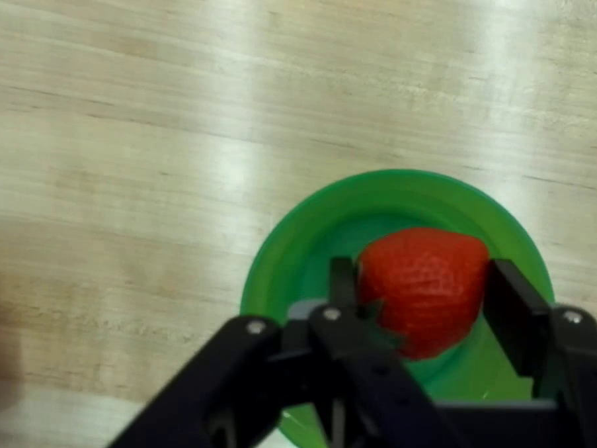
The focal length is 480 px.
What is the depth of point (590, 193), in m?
0.226
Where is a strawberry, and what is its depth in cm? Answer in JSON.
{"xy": [423, 265], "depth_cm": 15.6}
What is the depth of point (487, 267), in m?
0.166
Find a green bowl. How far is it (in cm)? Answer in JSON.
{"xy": [379, 202], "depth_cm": 19.7}
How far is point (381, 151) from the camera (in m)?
0.225
